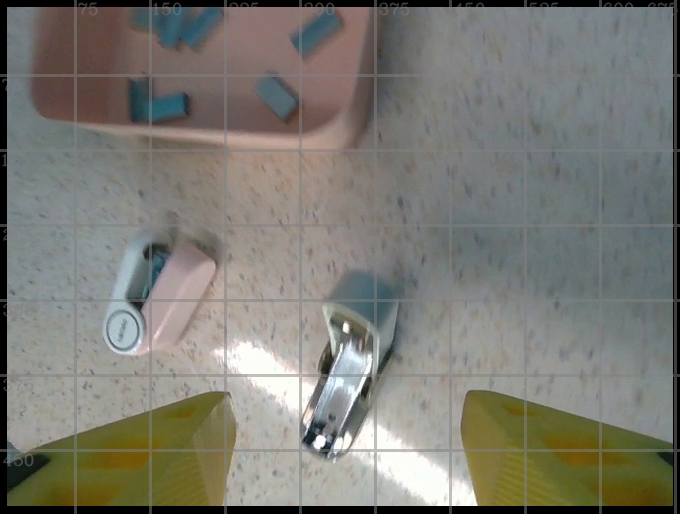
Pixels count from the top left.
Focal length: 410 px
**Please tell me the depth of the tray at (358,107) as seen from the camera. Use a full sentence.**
The z-distance from the camera to the tray at (358,107) is 17.2 cm.

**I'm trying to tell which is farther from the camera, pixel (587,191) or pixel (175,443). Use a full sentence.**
Between pixel (587,191) and pixel (175,443), the object deeper in the scene is pixel (587,191).

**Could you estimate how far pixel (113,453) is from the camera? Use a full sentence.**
Pixel (113,453) is at a depth of 7.0 cm.

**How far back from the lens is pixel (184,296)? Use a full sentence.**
Relative to the camera, pixel (184,296) sits at a depth of 20.8 cm.

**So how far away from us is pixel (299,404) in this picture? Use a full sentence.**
The depth of pixel (299,404) is 20.8 cm.

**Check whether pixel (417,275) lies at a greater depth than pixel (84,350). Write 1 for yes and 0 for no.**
0

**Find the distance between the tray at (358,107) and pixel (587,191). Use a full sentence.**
Between the tray at (358,107) and pixel (587,191), the distance is 10.3 cm.

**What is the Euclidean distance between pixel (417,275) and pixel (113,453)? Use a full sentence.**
The vector from pixel (417,275) to pixel (113,453) has a length of 14.5 cm.

